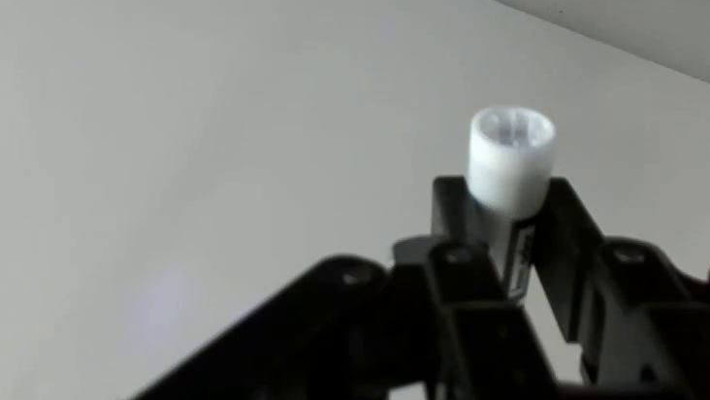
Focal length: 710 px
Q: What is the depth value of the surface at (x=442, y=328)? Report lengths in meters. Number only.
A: 0.102
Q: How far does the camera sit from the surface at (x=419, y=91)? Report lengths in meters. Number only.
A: 0.390
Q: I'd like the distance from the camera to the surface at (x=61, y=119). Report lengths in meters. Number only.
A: 0.351
